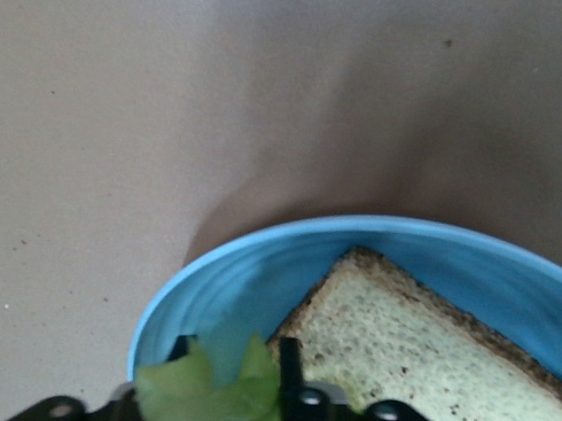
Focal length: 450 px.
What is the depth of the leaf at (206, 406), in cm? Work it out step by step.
Physical size ≈ 3.6 cm
Edges: (139, 409), (278, 404)
Size in the image = sqrt((278 - 139)^2 + (409 - 404)^2) = 139 px
Depth = focal length * physical size / size in the image = 450 * 3.6 / 139 = 11.7 cm
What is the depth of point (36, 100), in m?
0.16
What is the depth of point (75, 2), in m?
0.14
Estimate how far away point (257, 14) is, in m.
0.13
